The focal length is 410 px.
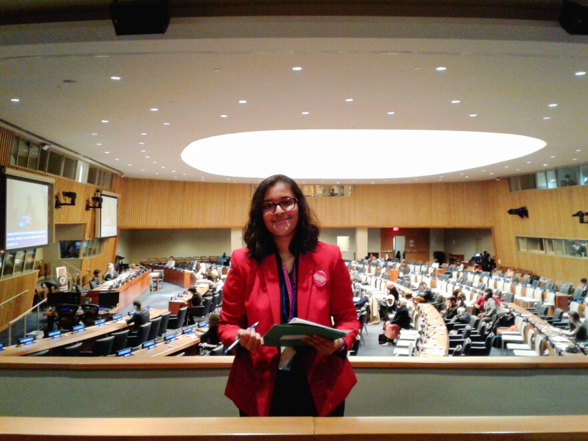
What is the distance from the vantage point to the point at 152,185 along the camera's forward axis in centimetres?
2327

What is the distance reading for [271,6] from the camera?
5.02 m

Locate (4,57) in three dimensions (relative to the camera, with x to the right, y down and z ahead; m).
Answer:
(-3.91, -2.20, 5.57)

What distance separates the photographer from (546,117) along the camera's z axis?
9.59 m

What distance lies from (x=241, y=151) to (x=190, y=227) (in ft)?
19.8

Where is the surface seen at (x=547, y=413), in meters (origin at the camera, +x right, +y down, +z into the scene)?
(1.53, 1.16, 2.50)

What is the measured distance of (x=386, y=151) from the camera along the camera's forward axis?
71.5 ft

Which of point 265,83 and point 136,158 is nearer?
point 265,83

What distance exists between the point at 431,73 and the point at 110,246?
18364mm

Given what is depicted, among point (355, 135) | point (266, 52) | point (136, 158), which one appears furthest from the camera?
point (355, 135)

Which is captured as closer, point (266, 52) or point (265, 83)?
point (266, 52)

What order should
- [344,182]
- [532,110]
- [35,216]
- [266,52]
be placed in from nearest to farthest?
[266,52], [532,110], [35,216], [344,182]

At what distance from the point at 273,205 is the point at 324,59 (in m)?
4.76

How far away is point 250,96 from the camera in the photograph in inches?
314

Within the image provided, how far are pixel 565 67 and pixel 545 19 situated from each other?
5.19ft

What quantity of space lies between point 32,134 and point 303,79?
8366 mm

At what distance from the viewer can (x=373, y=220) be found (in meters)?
26.0

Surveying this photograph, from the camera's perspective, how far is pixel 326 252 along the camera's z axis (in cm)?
185

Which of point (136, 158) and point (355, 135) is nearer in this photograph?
point (136, 158)

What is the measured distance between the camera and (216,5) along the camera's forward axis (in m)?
5.01

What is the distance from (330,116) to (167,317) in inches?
235

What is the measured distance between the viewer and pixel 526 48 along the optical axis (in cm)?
539

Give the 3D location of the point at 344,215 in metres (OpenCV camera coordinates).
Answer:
(3.22, -0.30, 26.22)
